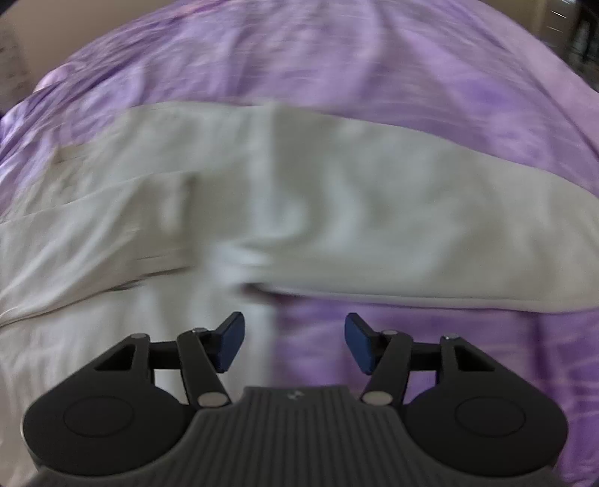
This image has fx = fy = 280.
Let me know the depth of point (94, 242). (Unit: cm) Round it. Say it as you would aloud.
Answer:
Twenty-five centimetres.
From where the camera is, is point (125, 84) the more distant one compared to point (339, 45)? Yes or no?
Answer:
Yes.
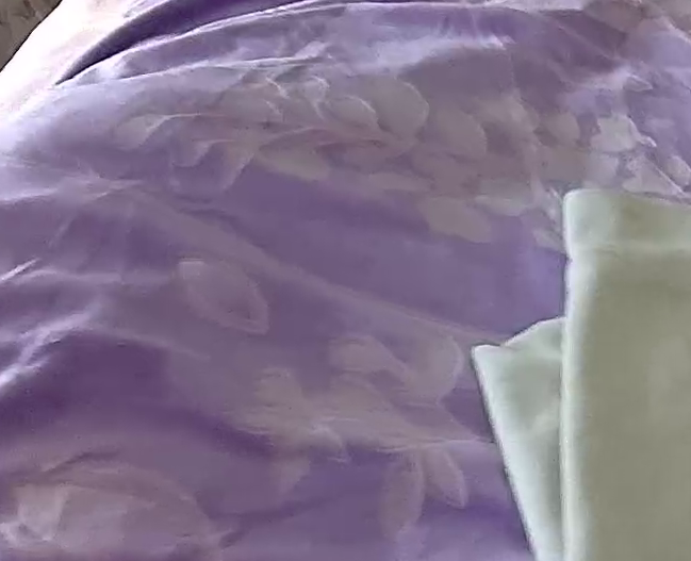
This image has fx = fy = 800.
Let me know the depth of point (233, 131). (Unit: cm) Round it. Say it as you would aloud.
Answer:
Thirty-eight centimetres.
From where the camera is, is point (146, 285) the more distant one compared to point (95, 30)? Yes or no?
Answer:
No.
